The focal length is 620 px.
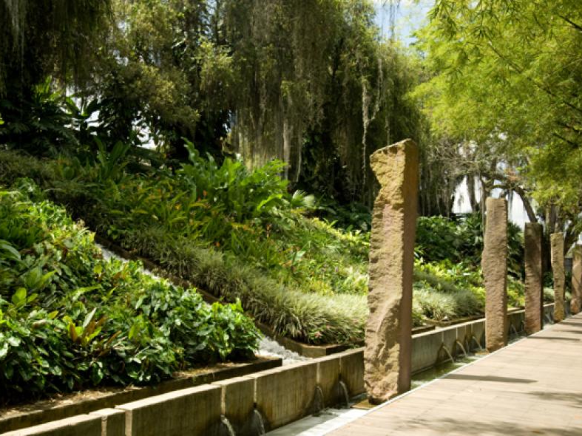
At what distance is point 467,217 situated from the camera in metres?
25.2

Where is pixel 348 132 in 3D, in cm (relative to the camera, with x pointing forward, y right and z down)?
(1938, 180, -266)

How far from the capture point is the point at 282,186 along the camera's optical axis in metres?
12.7

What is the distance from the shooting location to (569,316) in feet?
63.9

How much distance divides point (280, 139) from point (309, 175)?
14.0ft

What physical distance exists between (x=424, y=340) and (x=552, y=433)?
3838 millimetres

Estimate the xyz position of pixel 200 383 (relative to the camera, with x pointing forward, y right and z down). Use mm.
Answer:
(5089, -745, 1354)

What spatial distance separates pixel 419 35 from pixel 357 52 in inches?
116

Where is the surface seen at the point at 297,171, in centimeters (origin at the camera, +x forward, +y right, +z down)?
(1719, 18, -130)

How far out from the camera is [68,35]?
12013 millimetres

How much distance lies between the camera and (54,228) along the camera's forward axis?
6955mm

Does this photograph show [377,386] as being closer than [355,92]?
Yes

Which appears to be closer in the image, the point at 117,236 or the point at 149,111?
the point at 117,236

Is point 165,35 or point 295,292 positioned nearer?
point 295,292

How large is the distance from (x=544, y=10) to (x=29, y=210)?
27.7 feet

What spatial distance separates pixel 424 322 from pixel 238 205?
152 inches

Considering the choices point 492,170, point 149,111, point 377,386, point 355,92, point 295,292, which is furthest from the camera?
point 492,170

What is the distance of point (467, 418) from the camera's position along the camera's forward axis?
16.3 ft

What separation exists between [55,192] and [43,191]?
16.3 inches

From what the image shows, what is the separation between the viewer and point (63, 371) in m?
4.20

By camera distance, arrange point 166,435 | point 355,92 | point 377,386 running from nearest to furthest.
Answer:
point 166,435 < point 377,386 < point 355,92

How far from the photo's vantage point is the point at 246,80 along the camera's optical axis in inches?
635

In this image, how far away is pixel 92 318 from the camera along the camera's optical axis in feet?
15.6
